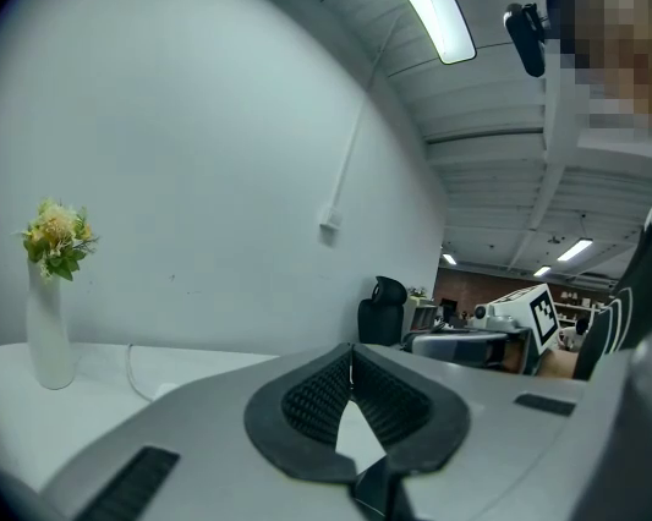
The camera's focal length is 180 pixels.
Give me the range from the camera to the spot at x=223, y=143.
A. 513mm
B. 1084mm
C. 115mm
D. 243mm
A. 513mm
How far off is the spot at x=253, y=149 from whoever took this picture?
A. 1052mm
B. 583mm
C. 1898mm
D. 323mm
B. 583mm
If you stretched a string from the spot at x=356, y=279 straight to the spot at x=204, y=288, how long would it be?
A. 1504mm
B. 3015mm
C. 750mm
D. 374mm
C. 750mm
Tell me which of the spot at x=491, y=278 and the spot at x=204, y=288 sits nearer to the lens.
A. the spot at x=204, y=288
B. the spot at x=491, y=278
A. the spot at x=204, y=288
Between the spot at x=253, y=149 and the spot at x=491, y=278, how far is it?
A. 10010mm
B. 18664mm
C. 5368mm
C. 5368mm
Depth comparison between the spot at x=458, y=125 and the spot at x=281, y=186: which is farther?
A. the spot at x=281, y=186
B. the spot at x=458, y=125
B. the spot at x=458, y=125
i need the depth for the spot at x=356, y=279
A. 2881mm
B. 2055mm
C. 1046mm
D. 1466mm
C. 1046mm
